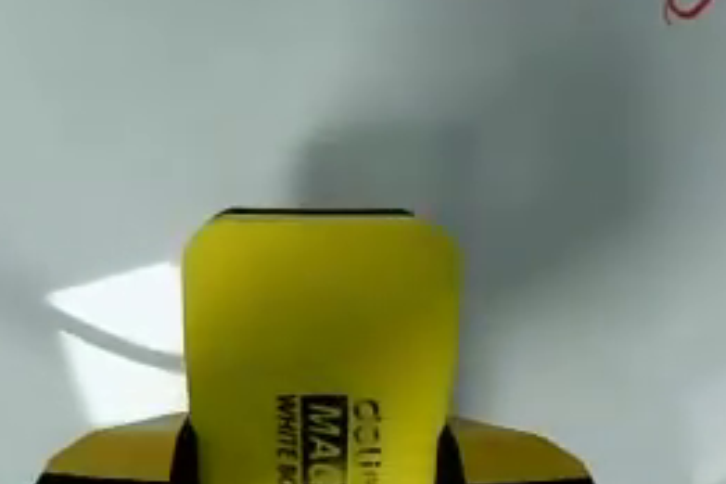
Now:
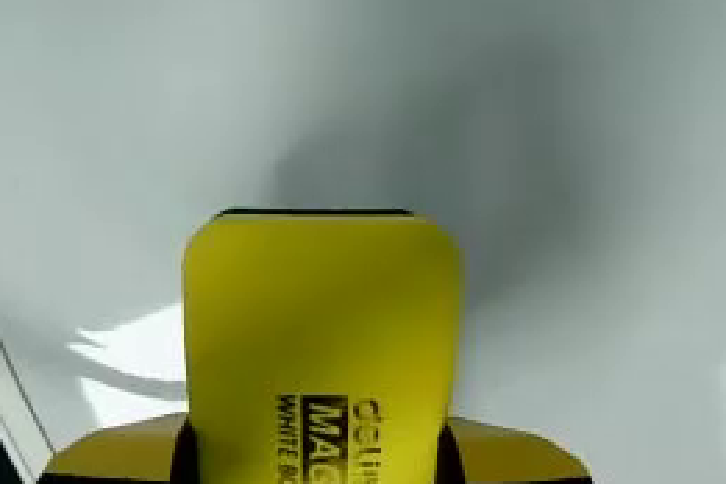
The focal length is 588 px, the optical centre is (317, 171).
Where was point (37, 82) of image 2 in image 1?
out of view
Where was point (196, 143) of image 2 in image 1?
out of view
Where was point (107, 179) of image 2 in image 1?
out of view
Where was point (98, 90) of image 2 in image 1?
out of view
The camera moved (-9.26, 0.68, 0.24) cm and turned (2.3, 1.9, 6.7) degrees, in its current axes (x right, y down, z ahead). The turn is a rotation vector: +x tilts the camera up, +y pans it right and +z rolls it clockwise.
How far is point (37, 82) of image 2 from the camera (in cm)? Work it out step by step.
In image 1: out of view, so can't triangulate
Depth ≈ 16.1 cm
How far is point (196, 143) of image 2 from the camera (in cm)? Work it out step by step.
In image 1: out of view, so can't triangulate
Depth ≈ 16.2 cm
